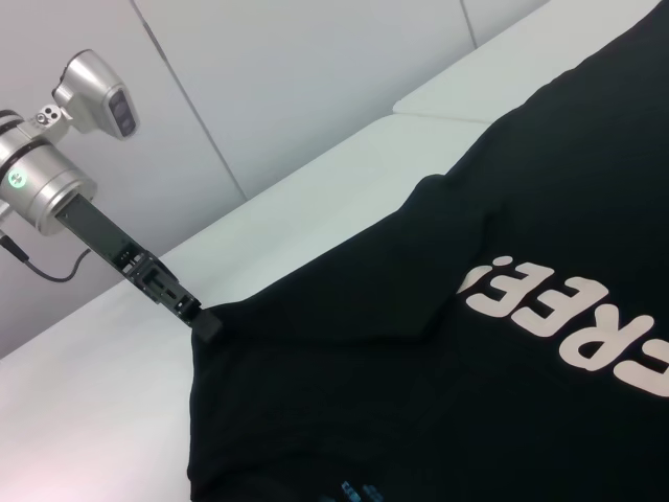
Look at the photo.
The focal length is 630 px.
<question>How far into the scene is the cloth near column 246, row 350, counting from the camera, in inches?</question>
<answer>18.8 in</answer>
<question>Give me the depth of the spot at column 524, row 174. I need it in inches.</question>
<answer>20.8 in</answer>
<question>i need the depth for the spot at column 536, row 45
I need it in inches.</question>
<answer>31.3 in</answer>
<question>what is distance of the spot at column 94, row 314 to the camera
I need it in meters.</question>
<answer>0.682 m</answer>
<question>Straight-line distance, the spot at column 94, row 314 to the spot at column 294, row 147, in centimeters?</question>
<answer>33.9 cm</answer>
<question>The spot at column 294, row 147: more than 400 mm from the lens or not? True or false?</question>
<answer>true</answer>
